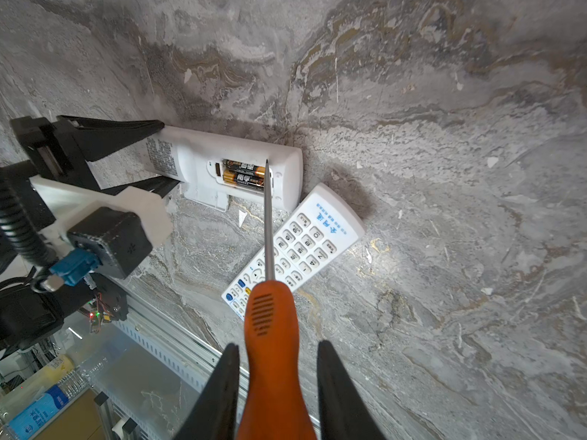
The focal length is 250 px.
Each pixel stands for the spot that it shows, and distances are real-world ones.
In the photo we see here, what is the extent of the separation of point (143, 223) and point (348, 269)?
165 millimetres

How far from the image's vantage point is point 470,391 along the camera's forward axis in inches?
8.65

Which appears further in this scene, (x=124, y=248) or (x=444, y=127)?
(x=444, y=127)

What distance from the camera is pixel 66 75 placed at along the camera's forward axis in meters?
0.276

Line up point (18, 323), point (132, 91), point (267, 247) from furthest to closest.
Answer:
point (18, 323) > point (132, 91) > point (267, 247)

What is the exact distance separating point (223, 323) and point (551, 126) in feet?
1.137

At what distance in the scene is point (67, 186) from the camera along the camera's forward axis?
146 mm

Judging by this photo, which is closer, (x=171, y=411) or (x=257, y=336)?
(x=257, y=336)

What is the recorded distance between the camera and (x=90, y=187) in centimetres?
17.6

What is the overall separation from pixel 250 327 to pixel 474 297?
18.0cm

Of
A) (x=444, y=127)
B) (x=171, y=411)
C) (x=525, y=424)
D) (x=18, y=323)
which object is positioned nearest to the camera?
(x=444, y=127)

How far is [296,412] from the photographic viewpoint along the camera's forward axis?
0.242 feet

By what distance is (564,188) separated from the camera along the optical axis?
0.150m

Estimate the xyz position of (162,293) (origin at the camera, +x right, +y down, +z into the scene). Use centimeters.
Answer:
(-20.0, 10.4, 36.2)

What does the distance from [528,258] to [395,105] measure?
124 mm

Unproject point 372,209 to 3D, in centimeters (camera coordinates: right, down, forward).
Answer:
(6.0, -0.8, 19.5)

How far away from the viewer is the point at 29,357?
0.910 m

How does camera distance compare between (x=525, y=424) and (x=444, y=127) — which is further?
(x=525, y=424)

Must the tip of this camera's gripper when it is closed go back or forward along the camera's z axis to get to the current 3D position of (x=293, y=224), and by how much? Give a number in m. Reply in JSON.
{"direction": "forward", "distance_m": 0.106}

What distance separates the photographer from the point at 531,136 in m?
0.147

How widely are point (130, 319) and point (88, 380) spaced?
48.3cm

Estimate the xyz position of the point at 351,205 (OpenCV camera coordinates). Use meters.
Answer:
(0.045, -0.011, 0.200)

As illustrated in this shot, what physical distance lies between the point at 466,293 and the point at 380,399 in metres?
0.147

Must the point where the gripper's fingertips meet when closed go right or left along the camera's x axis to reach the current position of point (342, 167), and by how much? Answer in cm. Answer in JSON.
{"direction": "right", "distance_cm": 4.5}

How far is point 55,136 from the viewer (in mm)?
153

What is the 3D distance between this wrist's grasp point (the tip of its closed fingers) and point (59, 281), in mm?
117

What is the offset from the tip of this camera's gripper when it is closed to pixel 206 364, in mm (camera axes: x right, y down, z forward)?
(-132, 167, 291)
